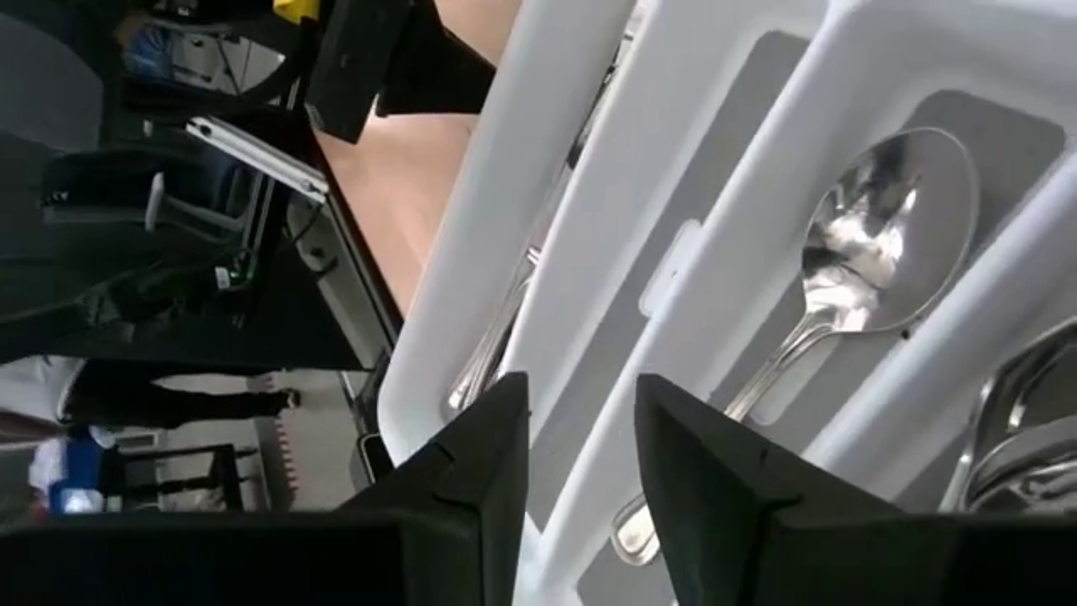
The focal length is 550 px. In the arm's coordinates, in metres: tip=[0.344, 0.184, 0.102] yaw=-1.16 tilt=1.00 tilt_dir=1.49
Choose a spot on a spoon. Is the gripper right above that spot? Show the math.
Spoon: at (867, 236)
Spot straight below the gripper: (816, 375)
Gap right in the image ≈ 0.020 m
Gap up in the image ≈ 0.037 m
Image right, in the arm's axes = (cos(yaw), sin(yaw)) = (cos(-1.16), sin(-1.16)) = (0.399, -0.917)
Image up, in the arm's axes = (-sin(yaw), cos(yaw)) = (0.917, 0.399)
Move = gap right × image right + gap up × image up = 0.020 × (0.399, -0.917) + 0.037 × (0.917, 0.399) = (0.042, -0.004) m
New position = tip + move = (0.344, 0.184) + (0.042, -0.004) = (0.386, 0.180) m
Length of the move = √(0.042² + (-0.004)²) = 0.042 m
Lined up (within 0.02 m)? 0.042 ≥ 0.02, so no
